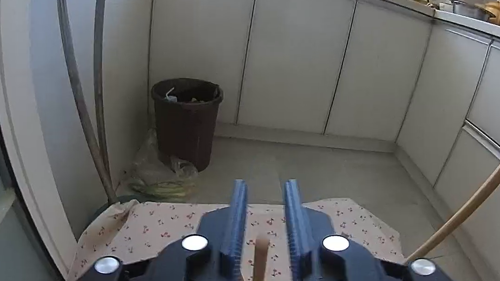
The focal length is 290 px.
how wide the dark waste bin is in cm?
About 21.3 cm, judging by the image.
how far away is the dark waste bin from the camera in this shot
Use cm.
It's roughly 91.6 cm from the lens.
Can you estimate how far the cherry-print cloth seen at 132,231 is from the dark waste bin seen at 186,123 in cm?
The distance is about 50.8 cm.
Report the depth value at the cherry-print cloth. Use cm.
Roughly 44.4 cm from the viewpoint.
